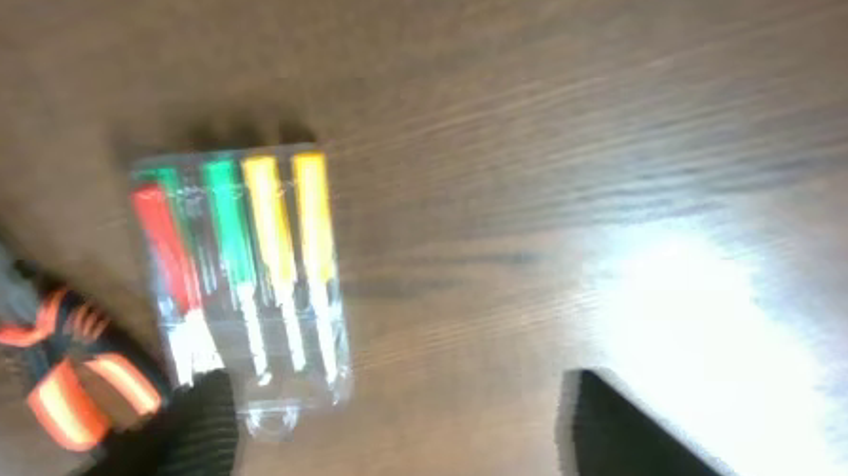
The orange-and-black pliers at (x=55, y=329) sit 213 mm from the gripper's fingertips.
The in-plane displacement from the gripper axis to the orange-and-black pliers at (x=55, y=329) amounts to 141 mm to the left and 92 mm down.
